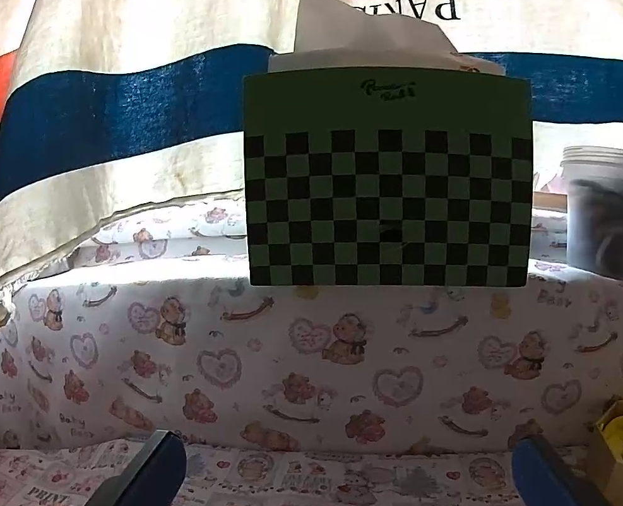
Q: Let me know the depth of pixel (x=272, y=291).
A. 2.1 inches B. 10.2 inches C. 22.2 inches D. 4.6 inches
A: B.
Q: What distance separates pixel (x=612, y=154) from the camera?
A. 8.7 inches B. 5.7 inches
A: A.
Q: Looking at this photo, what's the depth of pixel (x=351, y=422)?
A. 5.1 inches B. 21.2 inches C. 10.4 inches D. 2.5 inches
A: C.
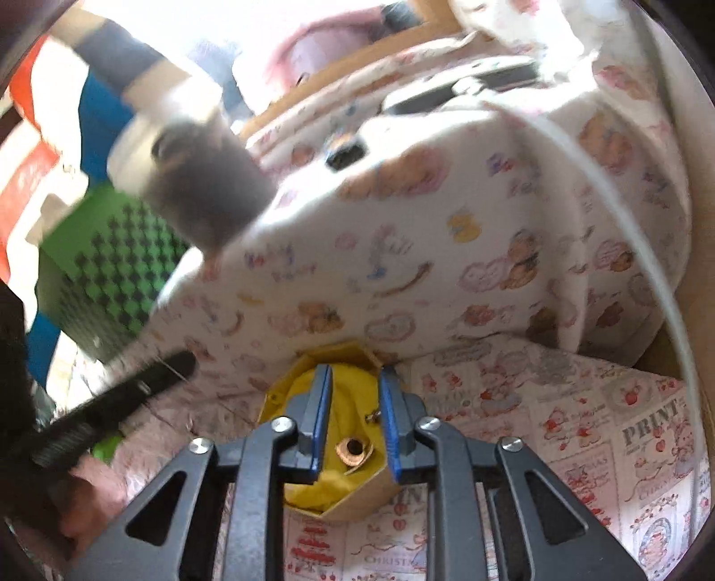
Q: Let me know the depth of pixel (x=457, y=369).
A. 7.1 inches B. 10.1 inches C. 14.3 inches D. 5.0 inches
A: A.
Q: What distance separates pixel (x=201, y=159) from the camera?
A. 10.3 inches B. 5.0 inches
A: B.
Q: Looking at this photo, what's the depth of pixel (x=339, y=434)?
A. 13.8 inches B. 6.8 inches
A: B.
